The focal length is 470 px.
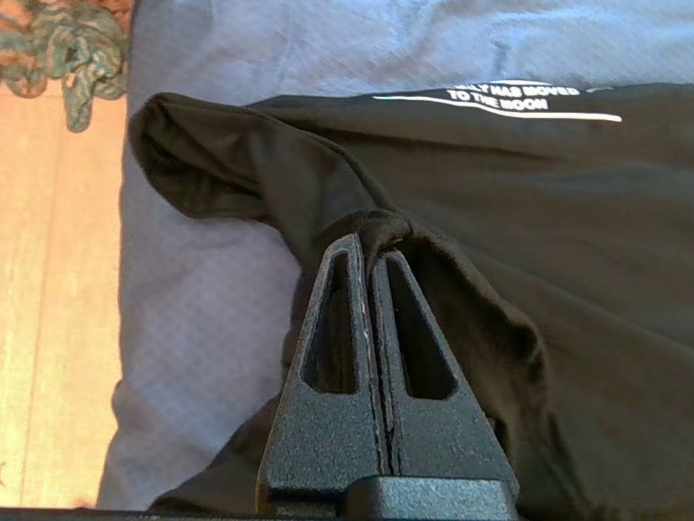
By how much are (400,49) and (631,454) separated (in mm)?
274

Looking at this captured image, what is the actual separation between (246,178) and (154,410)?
0.435 feet

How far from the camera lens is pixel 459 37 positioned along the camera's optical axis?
0.330 meters

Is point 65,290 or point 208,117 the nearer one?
point 208,117

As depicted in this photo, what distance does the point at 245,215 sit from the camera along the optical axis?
26.0 centimetres

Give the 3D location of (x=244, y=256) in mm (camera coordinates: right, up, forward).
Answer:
(-58, 2, 259)

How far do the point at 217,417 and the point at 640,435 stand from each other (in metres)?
0.223

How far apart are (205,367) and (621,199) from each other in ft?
0.901

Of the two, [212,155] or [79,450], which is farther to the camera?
[79,450]

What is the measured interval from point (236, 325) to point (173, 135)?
102 millimetres

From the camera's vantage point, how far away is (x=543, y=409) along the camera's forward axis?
0.240 m

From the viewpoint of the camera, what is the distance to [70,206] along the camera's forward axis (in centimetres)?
84.2

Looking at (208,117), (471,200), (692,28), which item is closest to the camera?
(208,117)

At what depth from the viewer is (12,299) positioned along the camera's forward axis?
787 mm

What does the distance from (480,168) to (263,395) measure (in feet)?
0.602

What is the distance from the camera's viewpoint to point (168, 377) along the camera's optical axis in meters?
0.245

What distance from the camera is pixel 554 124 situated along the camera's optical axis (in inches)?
12.20

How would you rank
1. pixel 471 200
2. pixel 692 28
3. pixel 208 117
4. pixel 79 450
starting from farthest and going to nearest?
pixel 79 450
pixel 692 28
pixel 471 200
pixel 208 117

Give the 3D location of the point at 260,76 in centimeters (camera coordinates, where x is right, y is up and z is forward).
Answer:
(-5.5, 11.5, 29.2)

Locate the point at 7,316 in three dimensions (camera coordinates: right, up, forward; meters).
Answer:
(-0.592, -0.098, 0.779)

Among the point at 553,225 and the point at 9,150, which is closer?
the point at 553,225

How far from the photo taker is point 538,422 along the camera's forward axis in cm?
23.9

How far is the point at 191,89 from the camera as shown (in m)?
0.290
